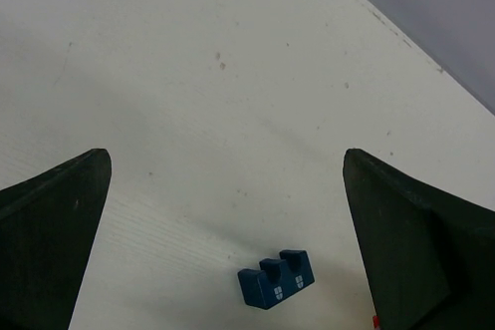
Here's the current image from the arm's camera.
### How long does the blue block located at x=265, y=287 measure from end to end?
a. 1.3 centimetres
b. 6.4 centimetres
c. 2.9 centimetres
b

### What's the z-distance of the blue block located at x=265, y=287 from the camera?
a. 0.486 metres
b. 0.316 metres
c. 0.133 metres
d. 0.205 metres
b

